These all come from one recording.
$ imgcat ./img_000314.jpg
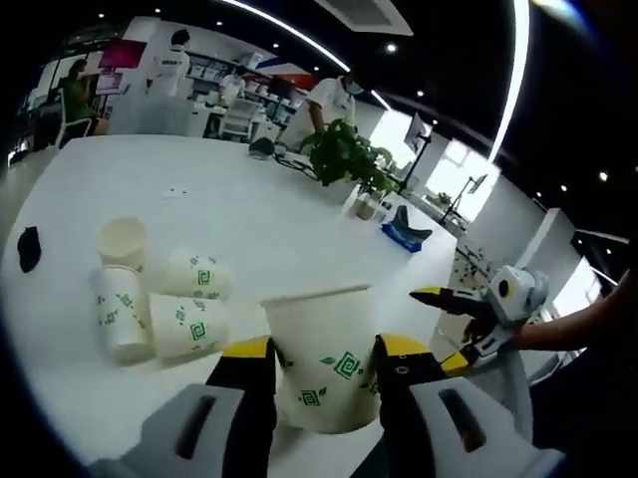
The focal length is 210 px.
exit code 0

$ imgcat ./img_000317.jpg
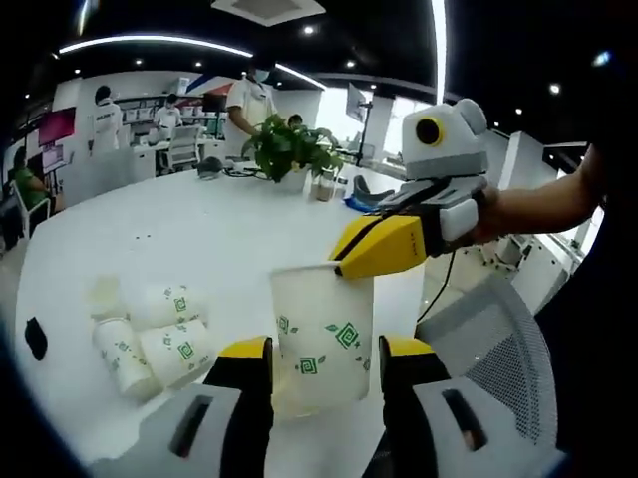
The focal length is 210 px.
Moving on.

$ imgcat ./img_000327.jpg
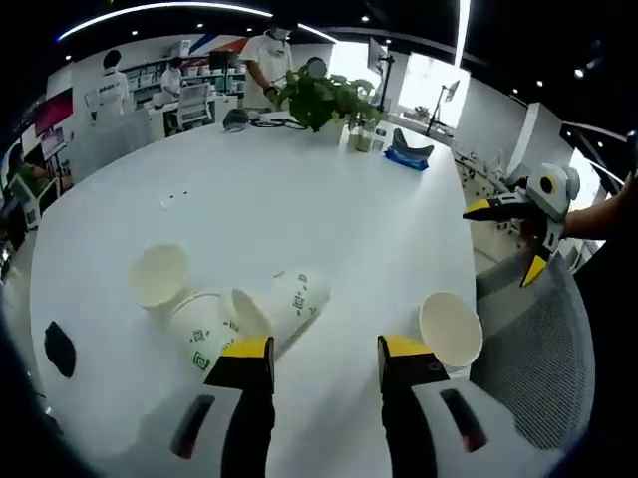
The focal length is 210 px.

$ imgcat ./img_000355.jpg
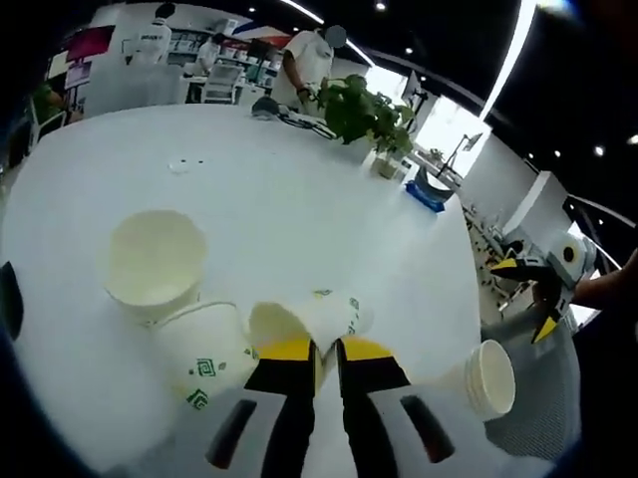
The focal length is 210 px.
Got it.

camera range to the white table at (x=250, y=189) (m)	0.32
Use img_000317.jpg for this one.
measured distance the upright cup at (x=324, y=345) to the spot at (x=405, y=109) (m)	5.98
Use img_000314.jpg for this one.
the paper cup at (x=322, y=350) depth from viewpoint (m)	0.09
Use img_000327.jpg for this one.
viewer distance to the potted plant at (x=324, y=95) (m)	0.56
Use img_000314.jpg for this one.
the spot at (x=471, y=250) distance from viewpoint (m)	3.89
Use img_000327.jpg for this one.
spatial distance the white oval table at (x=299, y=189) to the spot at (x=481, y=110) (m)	5.60
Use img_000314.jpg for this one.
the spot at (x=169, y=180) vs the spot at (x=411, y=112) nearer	spot at (x=169, y=180)
